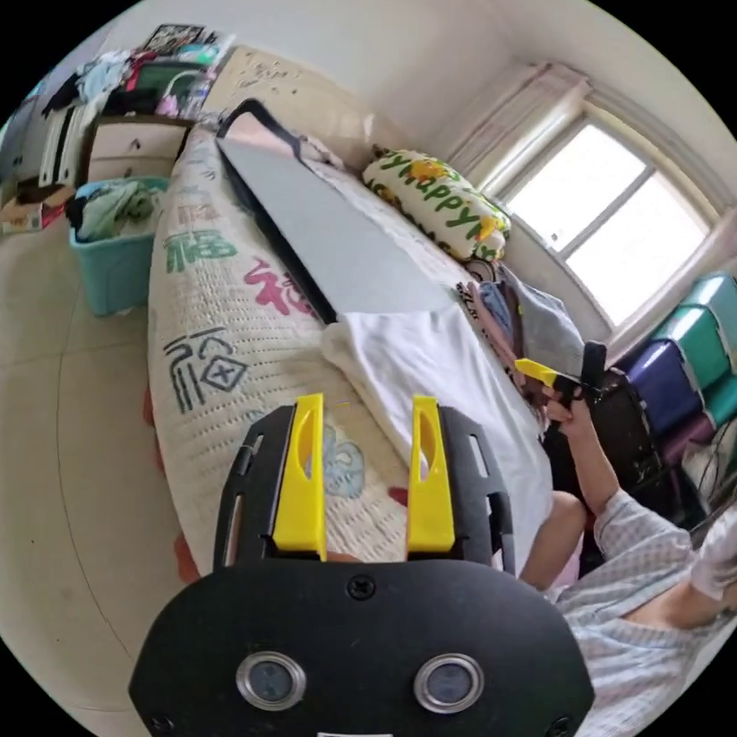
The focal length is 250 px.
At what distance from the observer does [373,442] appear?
202 mm

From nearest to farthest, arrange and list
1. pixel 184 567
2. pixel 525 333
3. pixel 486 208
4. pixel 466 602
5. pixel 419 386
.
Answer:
1. pixel 466 602
2. pixel 184 567
3. pixel 419 386
4. pixel 525 333
5. pixel 486 208

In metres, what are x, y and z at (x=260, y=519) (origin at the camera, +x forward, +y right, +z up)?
(0.061, -0.032, -0.044)

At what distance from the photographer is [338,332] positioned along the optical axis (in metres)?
0.222

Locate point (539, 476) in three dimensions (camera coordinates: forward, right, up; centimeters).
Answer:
(26.7, 22.8, -13.9)

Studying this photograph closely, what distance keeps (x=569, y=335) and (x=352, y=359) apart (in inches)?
27.69

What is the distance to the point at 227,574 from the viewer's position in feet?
0.134

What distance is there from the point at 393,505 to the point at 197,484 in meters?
0.145

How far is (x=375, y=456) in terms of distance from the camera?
0.195 m

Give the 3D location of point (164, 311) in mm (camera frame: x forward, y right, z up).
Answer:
(193, -197, 60)

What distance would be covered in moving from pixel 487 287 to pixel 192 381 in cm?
78.5

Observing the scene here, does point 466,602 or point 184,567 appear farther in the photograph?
point 184,567

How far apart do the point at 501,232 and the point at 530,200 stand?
75.1cm

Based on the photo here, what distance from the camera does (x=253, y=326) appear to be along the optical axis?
214 mm

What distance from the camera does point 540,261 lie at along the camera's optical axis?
1461 millimetres

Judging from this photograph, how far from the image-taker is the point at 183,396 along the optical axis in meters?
0.155

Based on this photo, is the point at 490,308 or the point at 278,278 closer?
the point at 278,278

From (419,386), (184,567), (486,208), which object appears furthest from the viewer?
(486,208)

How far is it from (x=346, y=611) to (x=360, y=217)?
32.07 inches

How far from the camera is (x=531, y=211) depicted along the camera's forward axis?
159.6cm

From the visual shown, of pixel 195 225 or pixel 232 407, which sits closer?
pixel 232 407

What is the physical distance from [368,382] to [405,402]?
3.8cm

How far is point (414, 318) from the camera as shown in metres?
0.299
